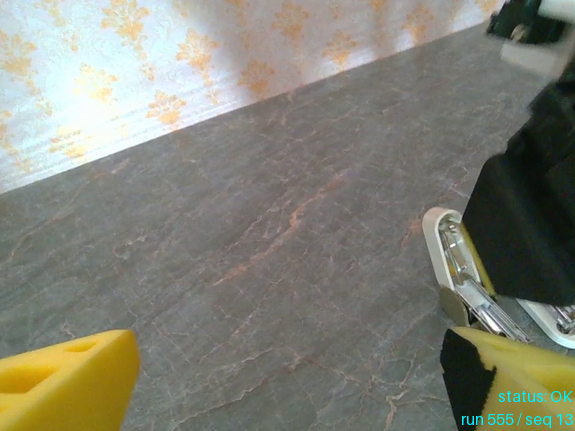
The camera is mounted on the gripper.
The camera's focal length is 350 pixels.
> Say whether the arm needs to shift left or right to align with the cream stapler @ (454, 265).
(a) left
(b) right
b
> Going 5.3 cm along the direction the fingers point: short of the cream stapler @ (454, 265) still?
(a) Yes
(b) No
a
